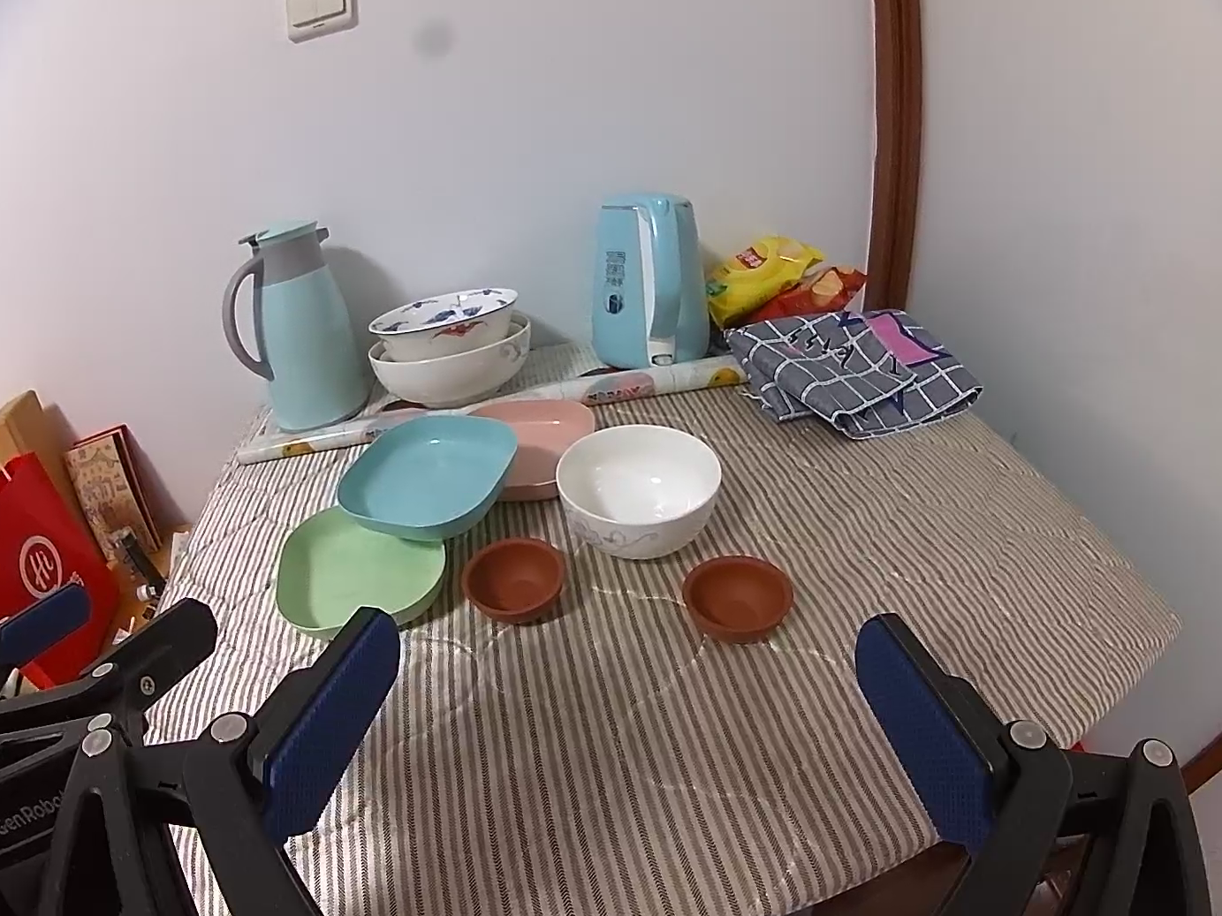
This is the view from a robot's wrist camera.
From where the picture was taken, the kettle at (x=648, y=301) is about 23 inches away.
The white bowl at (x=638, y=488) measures 5 inches across.
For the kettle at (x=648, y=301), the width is 5 inches.
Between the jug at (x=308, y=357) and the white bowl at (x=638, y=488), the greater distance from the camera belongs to the jug.
